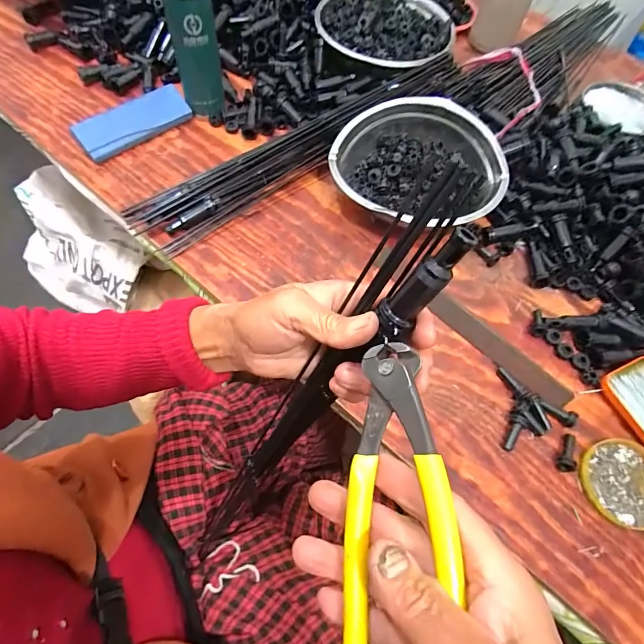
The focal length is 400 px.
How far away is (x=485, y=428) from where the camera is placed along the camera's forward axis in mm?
429

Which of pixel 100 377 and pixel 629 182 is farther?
pixel 629 182

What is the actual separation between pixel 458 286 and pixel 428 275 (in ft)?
1.03

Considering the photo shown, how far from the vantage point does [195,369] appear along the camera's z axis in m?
0.30

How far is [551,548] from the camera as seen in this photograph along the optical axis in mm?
381

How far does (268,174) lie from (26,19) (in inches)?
23.40

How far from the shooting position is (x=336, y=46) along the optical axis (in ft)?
2.10

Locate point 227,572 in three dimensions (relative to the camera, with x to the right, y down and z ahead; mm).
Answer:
(-113, 297, 466)

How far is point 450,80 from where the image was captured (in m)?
0.64

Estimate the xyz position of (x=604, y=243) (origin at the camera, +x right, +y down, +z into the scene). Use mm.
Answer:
(367, -102, 535)

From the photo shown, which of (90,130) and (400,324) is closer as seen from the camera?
(400,324)

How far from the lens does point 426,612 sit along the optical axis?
6.04 inches

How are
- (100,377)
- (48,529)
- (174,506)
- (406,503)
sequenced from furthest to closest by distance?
(174,506)
(100,377)
(48,529)
(406,503)

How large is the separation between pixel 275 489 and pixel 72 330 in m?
0.39

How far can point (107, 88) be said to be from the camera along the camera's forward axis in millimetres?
629

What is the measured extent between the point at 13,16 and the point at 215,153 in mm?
532

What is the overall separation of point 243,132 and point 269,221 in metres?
0.18

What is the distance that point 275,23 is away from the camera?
2.171 feet

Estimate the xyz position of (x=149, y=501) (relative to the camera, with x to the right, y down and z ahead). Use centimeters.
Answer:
(-21.5, 22.4, 48.9)

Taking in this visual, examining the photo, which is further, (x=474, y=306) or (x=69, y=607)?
(x=474, y=306)

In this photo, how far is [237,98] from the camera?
636 millimetres

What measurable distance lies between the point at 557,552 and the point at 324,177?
1.684 ft

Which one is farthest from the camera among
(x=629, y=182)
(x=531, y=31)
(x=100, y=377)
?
(x=531, y=31)
